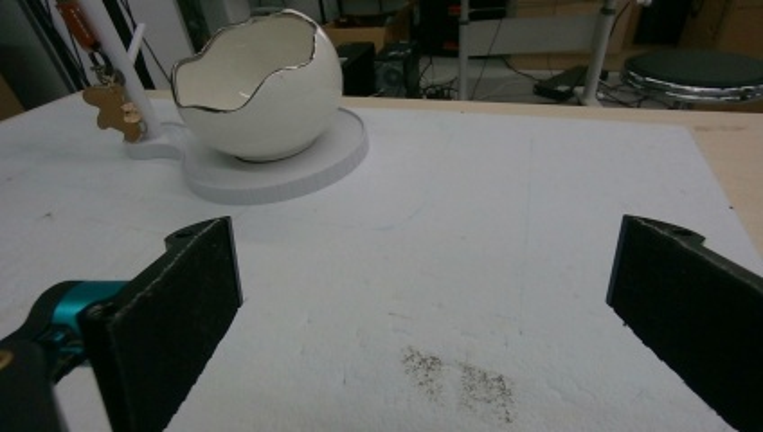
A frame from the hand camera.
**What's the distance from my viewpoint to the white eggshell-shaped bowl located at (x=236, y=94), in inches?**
about 14.1 inches

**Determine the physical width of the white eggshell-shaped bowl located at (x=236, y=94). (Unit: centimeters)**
about 12.5 centimeters

